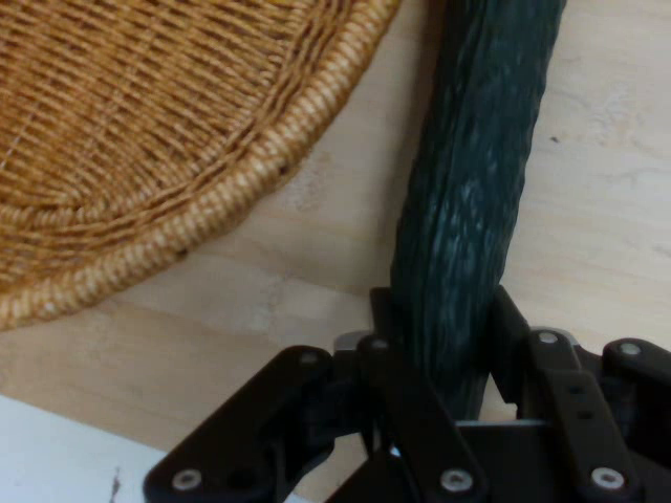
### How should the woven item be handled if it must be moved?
It should be held gently but securely by its thick braided rim.

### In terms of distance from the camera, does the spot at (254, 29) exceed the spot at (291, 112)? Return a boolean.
True

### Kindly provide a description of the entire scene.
A light wood-grained surface fills most of the view, with a white area at the lower left. A golden-brown wicker basket occupies the upper left, and a dark green, ridged cucumber extends down from the top edge. The black jaws of a gripper, fitted with visible metal screws, are positioned on either side of the lower end of the cucumber.

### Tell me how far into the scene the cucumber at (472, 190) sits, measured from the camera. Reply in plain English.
The cucumber at (472, 190) sits about 17.5 centimeters away.

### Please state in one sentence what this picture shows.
The picture shows a black robotic gripper around one end of a long, dark green cucumber, beside a woven basket on a light wooden surface.

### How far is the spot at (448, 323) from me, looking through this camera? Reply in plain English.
Close to 17.5 centimeters.

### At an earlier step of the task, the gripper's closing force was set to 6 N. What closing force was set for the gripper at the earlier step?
The closing force was set to 6 N.

